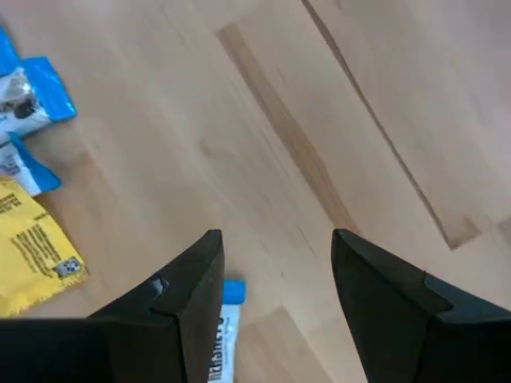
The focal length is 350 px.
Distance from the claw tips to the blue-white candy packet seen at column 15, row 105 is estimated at 152mm.
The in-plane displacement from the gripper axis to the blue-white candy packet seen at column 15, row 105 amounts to 127mm left and 35mm up.
